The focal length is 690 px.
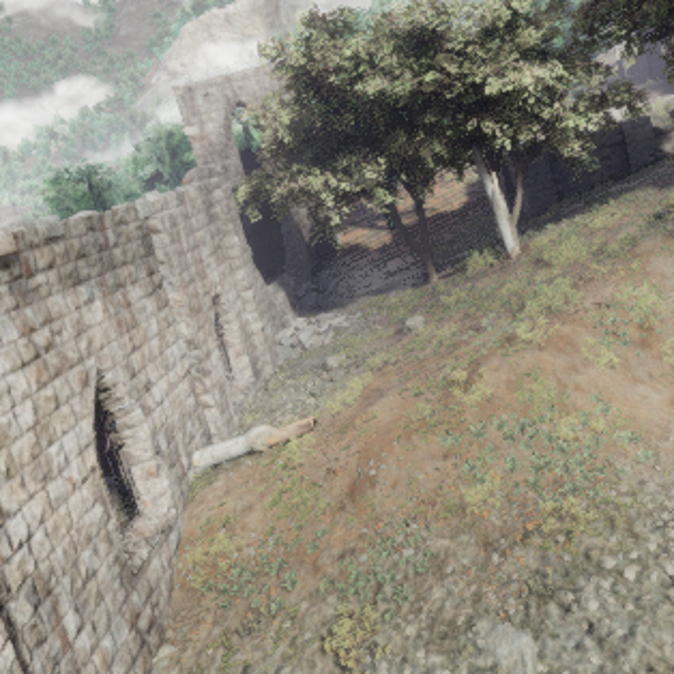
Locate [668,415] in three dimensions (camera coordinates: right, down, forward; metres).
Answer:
(6.79, 1.57, 13.53)

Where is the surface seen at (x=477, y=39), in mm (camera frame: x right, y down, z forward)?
(4240, -8957, 19349)

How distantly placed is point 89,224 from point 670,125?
34071mm

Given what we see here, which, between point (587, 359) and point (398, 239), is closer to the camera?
point (587, 359)

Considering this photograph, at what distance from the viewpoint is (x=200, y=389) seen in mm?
17179

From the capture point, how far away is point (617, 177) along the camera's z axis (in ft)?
91.0

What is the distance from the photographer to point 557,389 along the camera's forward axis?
14022 mm

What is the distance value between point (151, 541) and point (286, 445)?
309 centimetres

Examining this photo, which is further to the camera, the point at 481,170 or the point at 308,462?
the point at 481,170

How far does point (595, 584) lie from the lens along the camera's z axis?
11.0 metres

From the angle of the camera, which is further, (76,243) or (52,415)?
(76,243)

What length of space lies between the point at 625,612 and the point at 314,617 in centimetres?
504

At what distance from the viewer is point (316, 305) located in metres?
29.3

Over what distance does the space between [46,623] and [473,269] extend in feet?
54.5

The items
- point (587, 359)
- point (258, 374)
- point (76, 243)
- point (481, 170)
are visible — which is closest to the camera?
point (76, 243)

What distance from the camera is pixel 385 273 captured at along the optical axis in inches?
1187

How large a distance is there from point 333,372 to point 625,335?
26.1 ft

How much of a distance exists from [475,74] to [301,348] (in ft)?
35.4

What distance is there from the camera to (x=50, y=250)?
40.3 feet

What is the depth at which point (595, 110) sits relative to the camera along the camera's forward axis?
818 inches

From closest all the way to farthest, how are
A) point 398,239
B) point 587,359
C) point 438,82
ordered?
1. point 587,359
2. point 438,82
3. point 398,239

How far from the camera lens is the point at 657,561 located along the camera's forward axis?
1096 centimetres

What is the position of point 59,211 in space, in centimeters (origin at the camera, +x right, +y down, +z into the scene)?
(-1368, -653, 3602)
